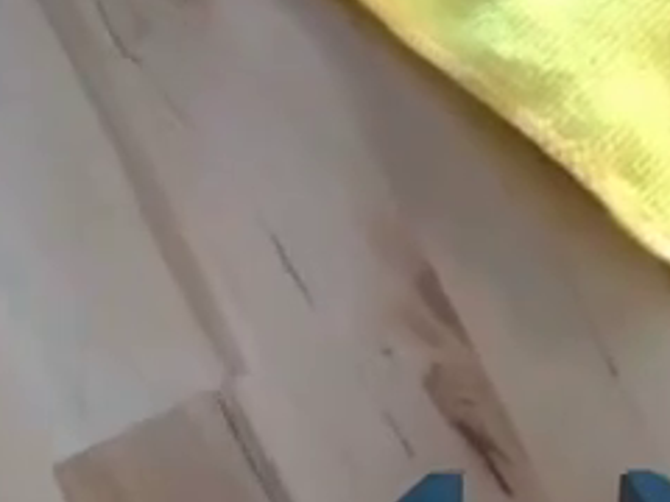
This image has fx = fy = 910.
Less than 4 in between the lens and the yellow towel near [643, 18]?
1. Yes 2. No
2.

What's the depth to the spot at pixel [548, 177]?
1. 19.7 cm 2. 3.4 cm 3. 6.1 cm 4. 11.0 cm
1.

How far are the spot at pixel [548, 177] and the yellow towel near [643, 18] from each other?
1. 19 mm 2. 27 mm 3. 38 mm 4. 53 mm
3.

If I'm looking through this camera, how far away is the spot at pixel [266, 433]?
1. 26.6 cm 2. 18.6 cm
2.

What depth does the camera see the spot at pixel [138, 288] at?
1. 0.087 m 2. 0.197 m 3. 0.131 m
2.

